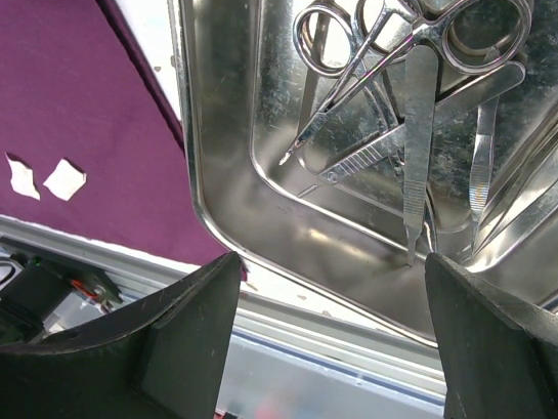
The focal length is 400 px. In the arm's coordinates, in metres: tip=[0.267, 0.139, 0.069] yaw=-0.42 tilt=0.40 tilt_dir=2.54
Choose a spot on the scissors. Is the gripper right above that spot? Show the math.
Scissors: at (431, 32)
Going straight down, the gripper lands at: (381, 165)
Error right in the picture ≈ 0.014 m
Error up in the picture ≈ 0.067 m
Picture right, in the arm's axes = (cos(yaw), sin(yaw)) = (cos(-0.42), sin(-0.42)) = (0.913, -0.408)
Picture up, in the arm's axes = (-sin(yaw), cos(yaw)) = (0.408, 0.913)
Move = error right · picture right + error up · picture up = 0.014 · (0.913, -0.408) + 0.067 · (0.408, 0.913) = (0.040, 0.055) m
New position = tip + move = (0.267, 0.139) + (0.040, 0.055) = (0.307, 0.194) m
Distance to move = √(0.040² + 0.055²) = 0.068 m
Lined up (within 0.02 m)? 0.068 ≥ 0.02, so no
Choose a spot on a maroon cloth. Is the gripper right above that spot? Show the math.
Maroon cloth: at (78, 103)
Going straight down, the gripper lands at: (381, 165)
Error right in the picture ≈ -0.197 m
Error up in the picture ≈ -0.013 m, ignoring height (the point only appears above the landing spot because of the viewpoint)
Picture right, in the arm's axes = (cos(yaw), sin(yaw)) = (cos(-0.42), sin(-0.42)) = (0.913, -0.408)
Picture up, in the arm's axes = (-sin(yaw), cos(yaw)) = (0.408, 0.913)
Move = error right · picture right + error up · picture up = -0.197 · (0.913, -0.408) + (-0.013) · (0.408, 0.913) = (-0.185, 0.069) m
New position = tip + move = (0.267, 0.139) + (-0.185, 0.069) = (0.082, 0.208) m
Distance to move = √((-0.185)² + 0.069²) = 0.197 m
Lined up (within 0.02 m)? 0.197 ≥ 0.02, so no
